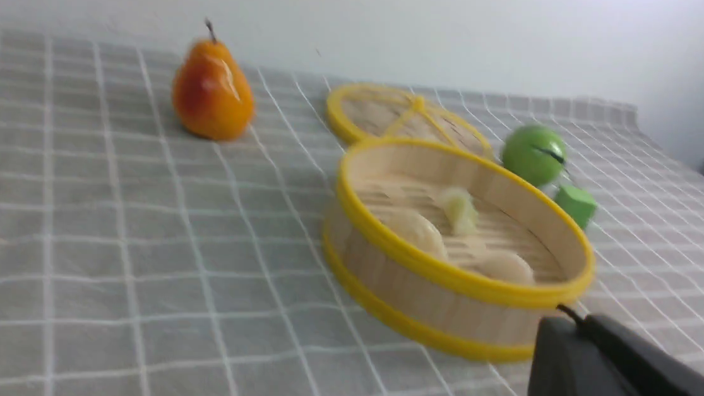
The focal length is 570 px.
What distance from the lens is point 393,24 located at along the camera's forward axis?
83.3 centimetres

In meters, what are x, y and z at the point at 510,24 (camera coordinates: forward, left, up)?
(0.918, -0.252, 0.275)

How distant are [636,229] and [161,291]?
65.5 centimetres

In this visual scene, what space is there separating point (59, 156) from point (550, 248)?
17.14 inches

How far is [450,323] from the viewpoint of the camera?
0.41 metres

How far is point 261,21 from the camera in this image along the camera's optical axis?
754 mm

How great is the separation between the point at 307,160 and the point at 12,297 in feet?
1.07

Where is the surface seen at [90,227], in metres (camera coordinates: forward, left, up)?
(0.413, 0.188, -0.022)

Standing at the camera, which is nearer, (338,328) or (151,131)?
(338,328)

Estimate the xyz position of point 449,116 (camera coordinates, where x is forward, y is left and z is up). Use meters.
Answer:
(0.832, -0.142, 0.118)

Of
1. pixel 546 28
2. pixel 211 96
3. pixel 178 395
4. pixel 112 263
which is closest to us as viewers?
pixel 178 395

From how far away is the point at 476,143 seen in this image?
78.0cm

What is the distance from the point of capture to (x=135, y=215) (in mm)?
442

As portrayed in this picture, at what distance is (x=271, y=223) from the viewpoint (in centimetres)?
48.8

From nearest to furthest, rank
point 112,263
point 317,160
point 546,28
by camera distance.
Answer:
point 112,263 → point 317,160 → point 546,28

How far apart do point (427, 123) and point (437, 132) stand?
2.7 centimetres

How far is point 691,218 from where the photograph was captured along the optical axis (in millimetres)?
899

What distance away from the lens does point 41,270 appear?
0.37m

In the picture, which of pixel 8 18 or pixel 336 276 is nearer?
pixel 336 276

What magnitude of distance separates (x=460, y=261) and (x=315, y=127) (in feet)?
0.94

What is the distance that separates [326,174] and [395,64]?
1.112 ft

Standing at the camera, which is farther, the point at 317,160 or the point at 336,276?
the point at 317,160

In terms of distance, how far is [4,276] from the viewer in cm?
35.2
